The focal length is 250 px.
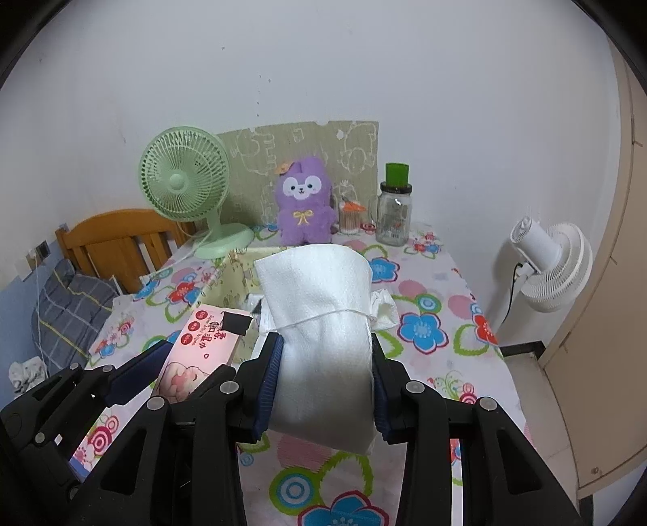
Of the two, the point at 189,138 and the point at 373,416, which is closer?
the point at 373,416

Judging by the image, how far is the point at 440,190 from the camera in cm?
61.0

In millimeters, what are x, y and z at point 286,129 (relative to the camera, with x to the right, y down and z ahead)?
(-90, -378, 553)

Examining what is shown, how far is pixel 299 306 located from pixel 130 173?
0.89 m

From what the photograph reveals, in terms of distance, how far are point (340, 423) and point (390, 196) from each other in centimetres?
50.0

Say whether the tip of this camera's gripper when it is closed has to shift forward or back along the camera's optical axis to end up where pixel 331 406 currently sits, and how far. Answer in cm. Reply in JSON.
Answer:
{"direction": "back", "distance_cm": 3.8}

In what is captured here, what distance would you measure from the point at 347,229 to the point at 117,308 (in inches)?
29.76

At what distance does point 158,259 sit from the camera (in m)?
0.77

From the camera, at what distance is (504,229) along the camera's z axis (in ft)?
2.11

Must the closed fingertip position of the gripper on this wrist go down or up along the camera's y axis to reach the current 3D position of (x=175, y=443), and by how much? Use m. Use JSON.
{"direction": "down", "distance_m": 0.017}

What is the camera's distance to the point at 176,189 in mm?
422

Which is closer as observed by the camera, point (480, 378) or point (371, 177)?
point (480, 378)

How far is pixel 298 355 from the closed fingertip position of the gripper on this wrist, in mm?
27

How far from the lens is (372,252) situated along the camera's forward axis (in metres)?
0.55

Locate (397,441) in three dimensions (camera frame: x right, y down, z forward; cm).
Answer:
(2.4, 5.2, 6.4)

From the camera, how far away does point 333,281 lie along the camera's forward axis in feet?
0.34

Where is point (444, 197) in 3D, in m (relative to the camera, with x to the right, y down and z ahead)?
(0.346, -0.226, 0.618)

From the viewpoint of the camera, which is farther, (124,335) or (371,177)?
(371,177)

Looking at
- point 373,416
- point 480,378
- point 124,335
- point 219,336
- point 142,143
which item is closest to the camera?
point 373,416

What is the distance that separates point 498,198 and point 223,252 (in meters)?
0.80

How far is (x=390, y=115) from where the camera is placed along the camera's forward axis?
510 mm

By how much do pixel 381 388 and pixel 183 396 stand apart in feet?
0.35

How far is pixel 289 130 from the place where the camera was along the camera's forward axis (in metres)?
0.56

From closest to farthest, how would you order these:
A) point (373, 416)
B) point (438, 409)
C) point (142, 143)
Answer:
point (438, 409) → point (373, 416) → point (142, 143)

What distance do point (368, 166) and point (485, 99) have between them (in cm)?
40.6

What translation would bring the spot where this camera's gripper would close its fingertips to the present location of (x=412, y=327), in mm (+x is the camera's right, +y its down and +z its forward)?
(139, 40, 233)

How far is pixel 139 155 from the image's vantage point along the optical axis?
22.62 inches
